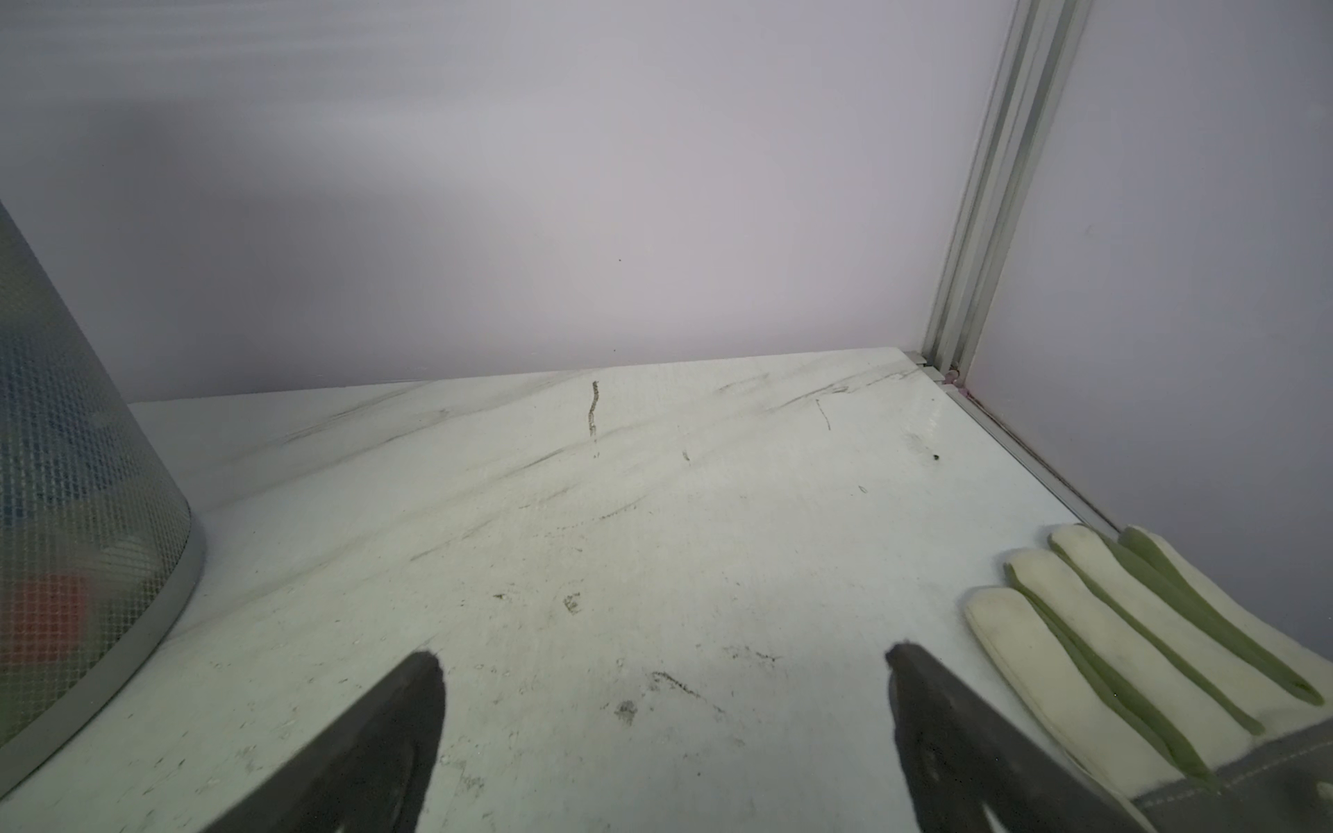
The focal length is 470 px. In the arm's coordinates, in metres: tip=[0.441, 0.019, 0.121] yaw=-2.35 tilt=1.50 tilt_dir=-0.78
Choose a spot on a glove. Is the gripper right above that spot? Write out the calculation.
Glove: pixel (1177, 698)
Where the gripper would land: below the picture
Gap right in the picture: about 0.193 m
Gap up in the picture: about 0.040 m
Picture right, in the arm's axes = (cos(yaw), sin(yaw)) = (cos(-2.35), sin(-2.35)) = (-0.703, -0.711)
Picture up, in the arm's axes = (-sin(yaw), cos(yaw)) = (0.711, -0.703)
Move = gap right * picture right + gap up * picture up = 0.193 * (-0.703, -0.711) + 0.040 * (0.711, -0.703) = (-0.107, -0.165) m
New position = tip + move = (0.441, 0.019) + (-0.107, -0.165) = (0.334, -0.146) m
Length of the move = sqrt((-0.107)^2 + (-0.165)^2) = 0.197 m
Lined up (within 0.02 m)? 0.197 >= 0.02, so no
